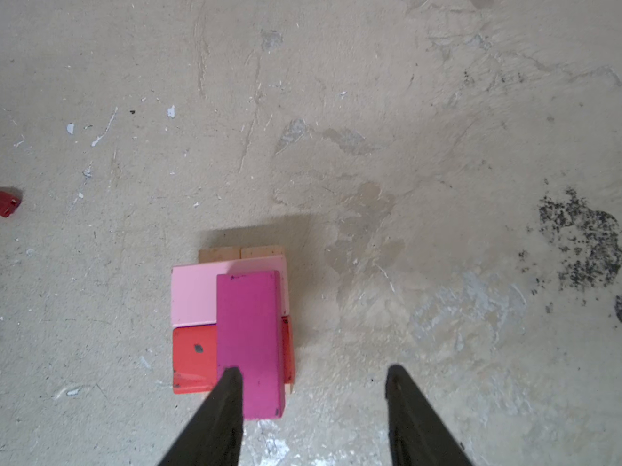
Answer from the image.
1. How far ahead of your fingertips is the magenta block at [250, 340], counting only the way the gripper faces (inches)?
The magenta block at [250, 340] is 1.7 inches ahead.
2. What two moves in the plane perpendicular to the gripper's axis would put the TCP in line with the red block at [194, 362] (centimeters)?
You'd move 5.7 centimeters left and 5.0 centimeters down.
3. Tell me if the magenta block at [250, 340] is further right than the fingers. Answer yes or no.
no
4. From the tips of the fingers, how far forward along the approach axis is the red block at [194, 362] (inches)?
Something like 1.9 inches.
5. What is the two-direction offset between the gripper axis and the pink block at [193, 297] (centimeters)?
Go 6.0 centimeters left and 2.7 centimeters down.
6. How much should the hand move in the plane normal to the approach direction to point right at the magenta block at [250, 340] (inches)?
It's 1.1 inches left and 1.2 inches down.
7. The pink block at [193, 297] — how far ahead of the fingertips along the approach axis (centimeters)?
6.6 centimeters or so.
